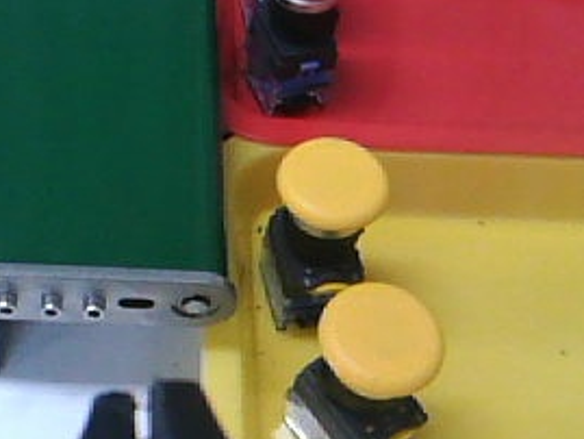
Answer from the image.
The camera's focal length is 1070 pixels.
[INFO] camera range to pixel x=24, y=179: 35.2 cm.
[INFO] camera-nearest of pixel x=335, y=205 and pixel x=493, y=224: Pixel x=335, y=205.
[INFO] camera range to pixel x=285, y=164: 36.5 cm.
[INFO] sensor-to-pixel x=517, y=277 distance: 44.2 cm.
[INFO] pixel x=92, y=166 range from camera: 36.0 cm.
